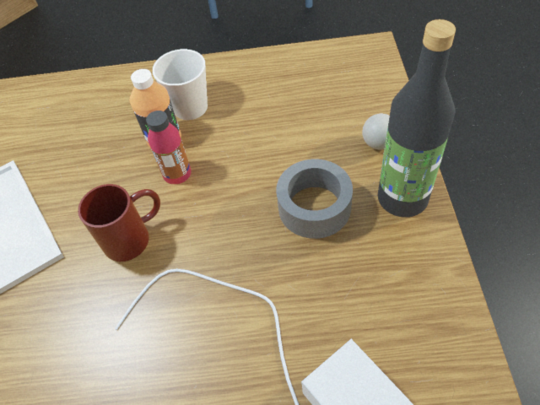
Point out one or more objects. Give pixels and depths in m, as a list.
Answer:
- mug (125,229): 0.709 m
- bottle (418,128): 0.613 m

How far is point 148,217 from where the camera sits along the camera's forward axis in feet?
2.528

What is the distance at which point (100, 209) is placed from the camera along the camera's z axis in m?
0.753

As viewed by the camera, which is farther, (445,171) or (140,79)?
(445,171)

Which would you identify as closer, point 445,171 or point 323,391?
point 323,391

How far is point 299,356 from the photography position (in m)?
0.661

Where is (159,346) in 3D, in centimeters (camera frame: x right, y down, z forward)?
(-14.6, 18.9, 68.4)

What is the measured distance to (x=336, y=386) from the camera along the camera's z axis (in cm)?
58.7

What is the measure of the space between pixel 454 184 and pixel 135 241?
3.584 ft

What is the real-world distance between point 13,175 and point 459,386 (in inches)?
29.44

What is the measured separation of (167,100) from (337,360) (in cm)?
46.7

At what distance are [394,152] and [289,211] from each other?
0.165 meters

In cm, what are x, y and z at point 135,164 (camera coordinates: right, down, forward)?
(-22.3, -6.2, 86.5)

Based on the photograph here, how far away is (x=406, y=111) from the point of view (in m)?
0.612

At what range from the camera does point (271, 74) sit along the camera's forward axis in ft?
3.159

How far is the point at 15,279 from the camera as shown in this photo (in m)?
0.747

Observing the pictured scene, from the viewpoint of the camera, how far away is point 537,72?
69.86 inches

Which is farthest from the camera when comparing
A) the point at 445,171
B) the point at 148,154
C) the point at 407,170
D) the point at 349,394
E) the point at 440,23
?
the point at 445,171
